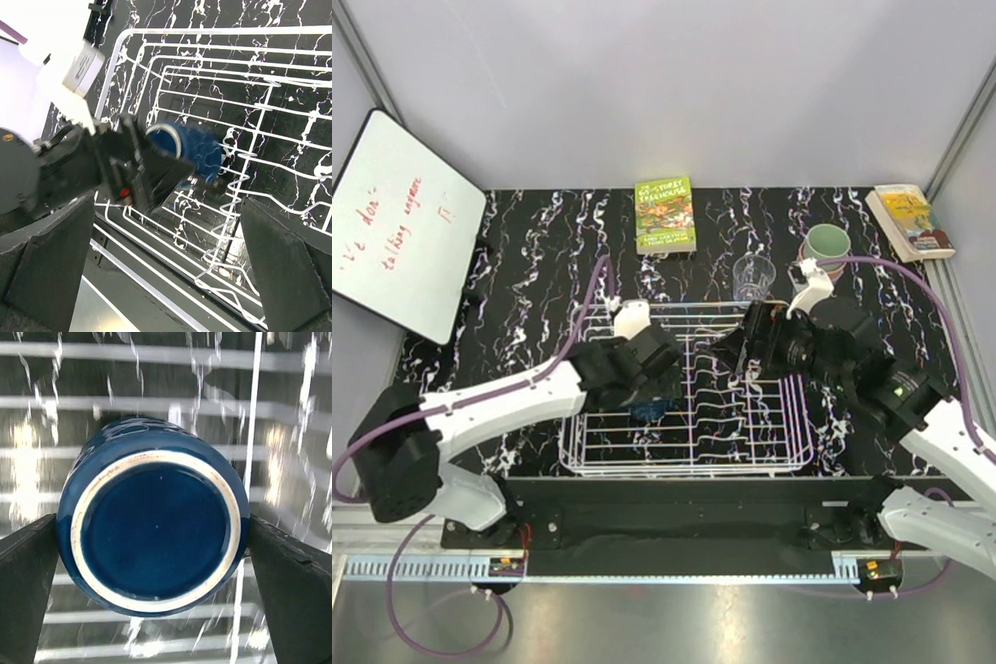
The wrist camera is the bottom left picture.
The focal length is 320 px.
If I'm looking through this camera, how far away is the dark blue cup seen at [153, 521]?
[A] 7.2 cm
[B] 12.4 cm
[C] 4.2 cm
[B] 12.4 cm
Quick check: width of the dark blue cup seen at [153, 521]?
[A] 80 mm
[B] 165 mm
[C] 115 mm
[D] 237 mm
[A] 80 mm
